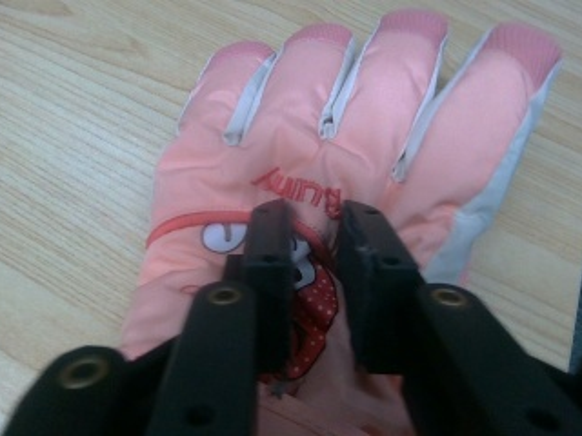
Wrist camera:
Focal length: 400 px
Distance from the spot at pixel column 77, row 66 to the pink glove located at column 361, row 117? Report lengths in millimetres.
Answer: 112 mm
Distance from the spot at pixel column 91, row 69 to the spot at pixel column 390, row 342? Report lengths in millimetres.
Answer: 144 mm
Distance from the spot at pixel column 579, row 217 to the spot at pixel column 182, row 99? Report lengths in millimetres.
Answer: 160 mm
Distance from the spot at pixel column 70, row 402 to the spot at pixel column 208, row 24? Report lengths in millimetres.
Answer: 161 mm
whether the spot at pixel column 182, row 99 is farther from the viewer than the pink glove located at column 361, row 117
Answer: Yes
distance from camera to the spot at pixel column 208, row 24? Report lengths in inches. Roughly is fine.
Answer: 7 in
